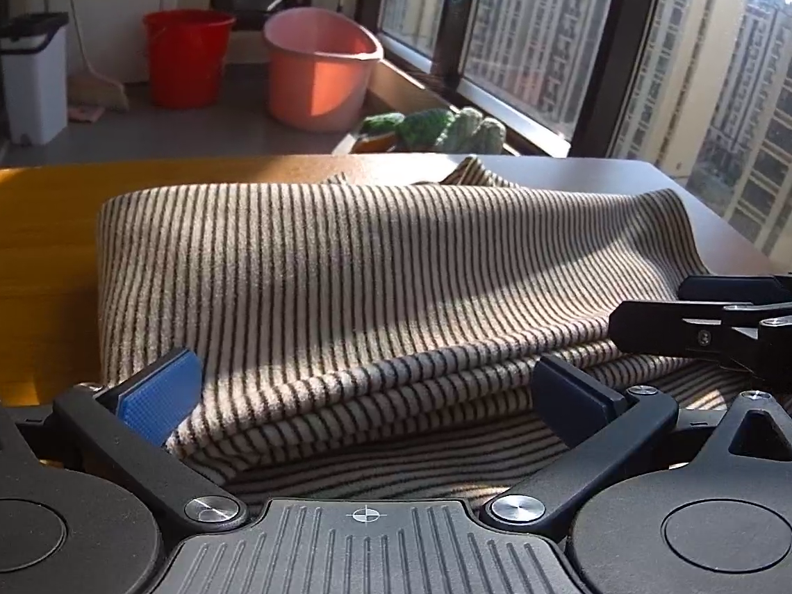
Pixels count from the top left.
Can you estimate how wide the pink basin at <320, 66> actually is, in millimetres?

I'd put it at 357 millimetres.

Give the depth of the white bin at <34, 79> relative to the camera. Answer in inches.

Estimated at 50.0 inches.

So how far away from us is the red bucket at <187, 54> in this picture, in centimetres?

Somewhere near 166.3 centimetres.

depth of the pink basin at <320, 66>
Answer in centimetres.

About 160.6 centimetres.

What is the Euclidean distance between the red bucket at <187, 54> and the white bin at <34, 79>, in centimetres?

That's roughly 56.0 centimetres.

